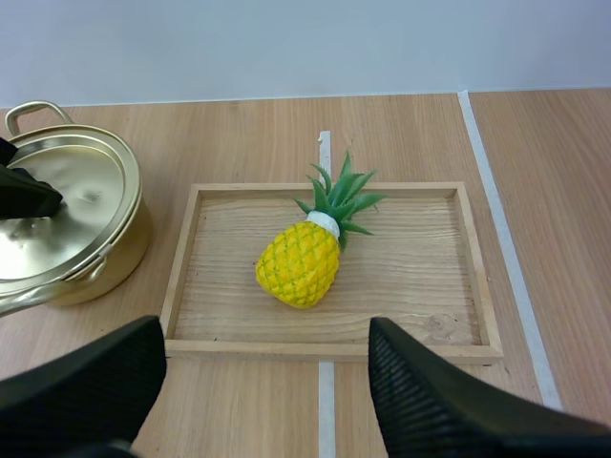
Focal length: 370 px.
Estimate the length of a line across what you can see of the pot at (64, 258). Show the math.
Physical span ≈ 16.4 cm
Edge pixels: (75, 124), (75, 302)
Apparent span = 302 − 124 = 178 px
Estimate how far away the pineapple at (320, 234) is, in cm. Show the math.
Physical span ≈ 11.3 cm
Edge pixels: (283, 301), (355, 173)
Apparent span = √((355 − 283)² + (301 − 173)²) = 147 px
Depth = focal length × physical span ÷ apparent span = 370 × 11.3 ÷ 147 = 28.4 cm
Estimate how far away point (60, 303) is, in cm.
31.6
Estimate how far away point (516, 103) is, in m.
0.424
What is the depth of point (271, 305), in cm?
31.2
